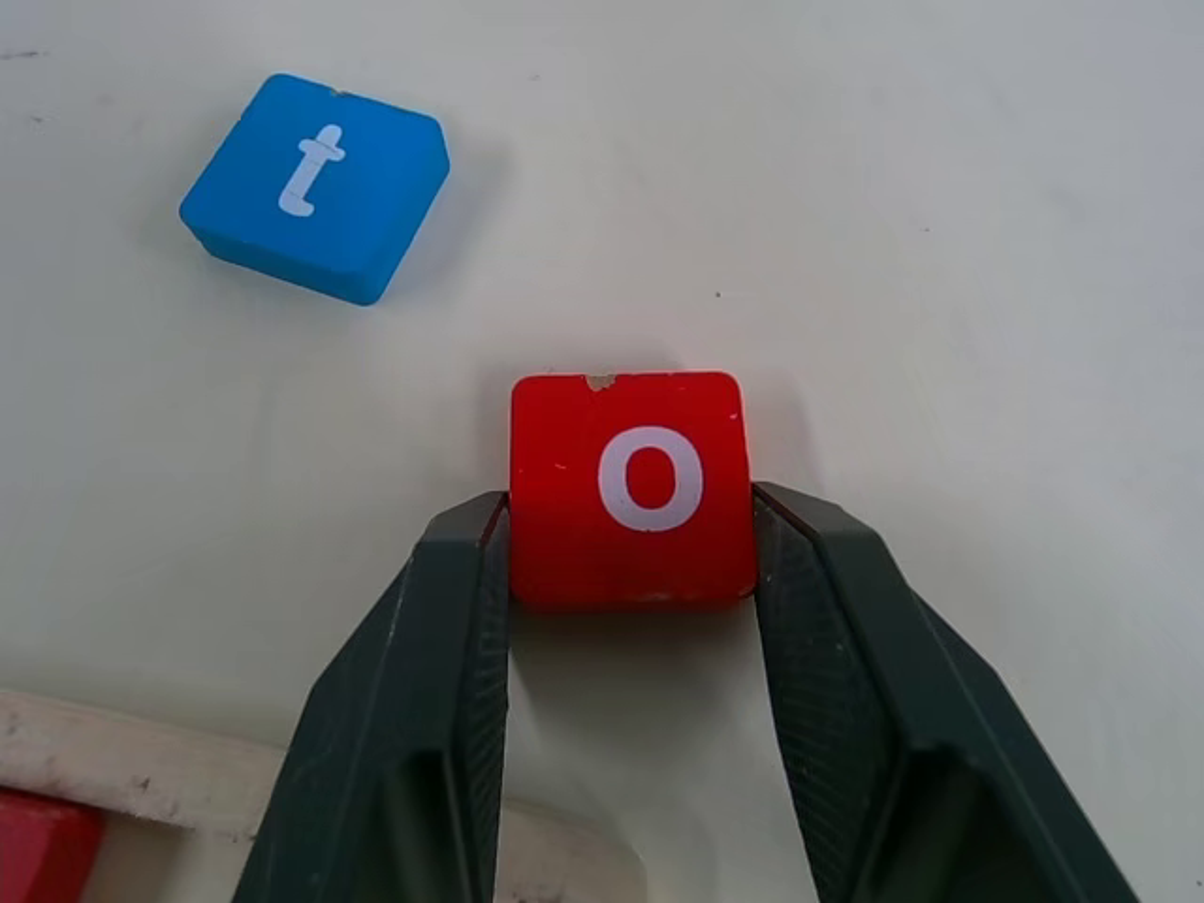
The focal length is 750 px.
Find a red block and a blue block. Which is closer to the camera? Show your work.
Red block: at (629, 465), depth ≈ 9.8 cm
Blue block: at (315, 196), depth ≈ 12.0 cm
Comparison: 9.8 < 12.0
Answer: red block
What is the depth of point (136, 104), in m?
0.146
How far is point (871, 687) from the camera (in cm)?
6.2
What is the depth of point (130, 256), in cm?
13.5
